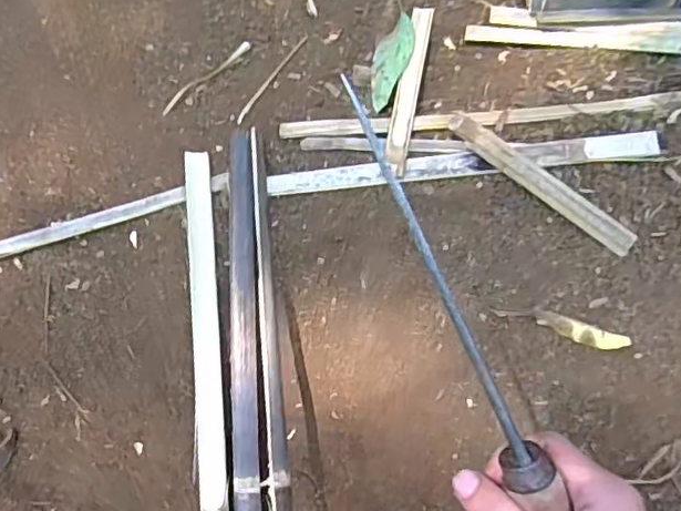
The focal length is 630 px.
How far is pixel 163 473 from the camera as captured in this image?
2.231 ft

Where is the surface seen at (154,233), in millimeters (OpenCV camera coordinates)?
(-237, -28, 782)

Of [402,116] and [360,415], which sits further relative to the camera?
[402,116]

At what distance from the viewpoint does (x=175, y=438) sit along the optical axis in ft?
2.275

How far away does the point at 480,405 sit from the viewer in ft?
2.370

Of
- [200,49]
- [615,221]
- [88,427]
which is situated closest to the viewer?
[88,427]

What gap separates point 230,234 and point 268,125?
165mm

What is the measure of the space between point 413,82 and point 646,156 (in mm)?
281

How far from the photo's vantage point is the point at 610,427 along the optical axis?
722 millimetres

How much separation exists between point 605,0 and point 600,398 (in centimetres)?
48.7

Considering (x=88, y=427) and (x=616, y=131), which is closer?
(x=88, y=427)

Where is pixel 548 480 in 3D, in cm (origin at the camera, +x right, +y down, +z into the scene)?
(10.4, 11.5, 33.7)

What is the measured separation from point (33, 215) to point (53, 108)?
0.519 feet

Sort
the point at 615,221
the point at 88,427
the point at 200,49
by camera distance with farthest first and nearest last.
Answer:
the point at 200,49 → the point at 615,221 → the point at 88,427

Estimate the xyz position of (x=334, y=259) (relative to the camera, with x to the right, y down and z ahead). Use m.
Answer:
(-0.010, 0.006, 0.770)

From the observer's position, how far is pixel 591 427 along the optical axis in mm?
722

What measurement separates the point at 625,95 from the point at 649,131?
5.4cm

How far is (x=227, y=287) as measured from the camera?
0.737 m

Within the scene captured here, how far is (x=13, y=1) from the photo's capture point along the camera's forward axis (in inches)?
36.44

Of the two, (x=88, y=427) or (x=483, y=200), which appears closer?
(x=88, y=427)

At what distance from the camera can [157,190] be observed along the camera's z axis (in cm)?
79.7

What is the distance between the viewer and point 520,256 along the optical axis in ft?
2.505

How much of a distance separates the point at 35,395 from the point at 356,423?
1.217ft
